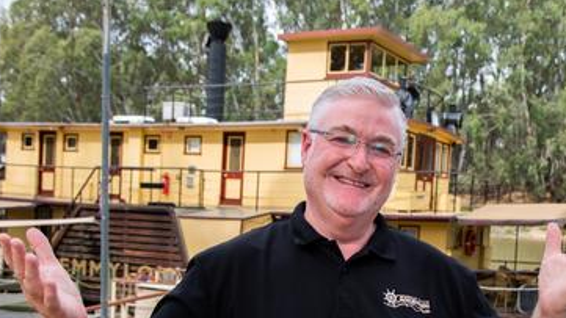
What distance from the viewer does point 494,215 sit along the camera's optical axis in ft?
42.2

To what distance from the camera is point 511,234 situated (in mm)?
39511

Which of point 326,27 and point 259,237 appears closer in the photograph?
point 259,237

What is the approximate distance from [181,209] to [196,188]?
1062 mm

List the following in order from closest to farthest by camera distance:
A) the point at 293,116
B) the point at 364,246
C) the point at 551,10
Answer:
the point at 364,246 → the point at 293,116 → the point at 551,10

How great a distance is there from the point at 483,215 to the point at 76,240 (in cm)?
881

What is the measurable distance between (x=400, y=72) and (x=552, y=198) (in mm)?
32666

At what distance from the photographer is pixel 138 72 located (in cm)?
4655

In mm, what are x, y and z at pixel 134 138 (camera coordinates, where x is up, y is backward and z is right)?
(490, -16813, -3711)

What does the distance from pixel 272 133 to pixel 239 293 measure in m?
13.1

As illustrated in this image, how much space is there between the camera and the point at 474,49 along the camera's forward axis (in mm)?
42415

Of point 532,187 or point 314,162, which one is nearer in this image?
point 314,162

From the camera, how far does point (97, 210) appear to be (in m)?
15.1

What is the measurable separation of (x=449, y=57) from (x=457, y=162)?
10.2 metres

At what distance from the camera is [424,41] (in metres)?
41.8

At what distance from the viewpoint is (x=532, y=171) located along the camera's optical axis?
4199cm

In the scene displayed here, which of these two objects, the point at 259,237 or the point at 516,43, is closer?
the point at 259,237

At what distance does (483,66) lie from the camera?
45.1 m

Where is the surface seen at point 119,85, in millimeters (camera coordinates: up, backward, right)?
(5013, -46385, -11108)

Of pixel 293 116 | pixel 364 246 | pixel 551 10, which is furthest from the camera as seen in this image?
pixel 551 10

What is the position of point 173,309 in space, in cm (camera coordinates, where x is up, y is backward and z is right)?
(-41, -176, -30)

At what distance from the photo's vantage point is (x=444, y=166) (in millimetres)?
16424

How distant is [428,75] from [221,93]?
1010 inches
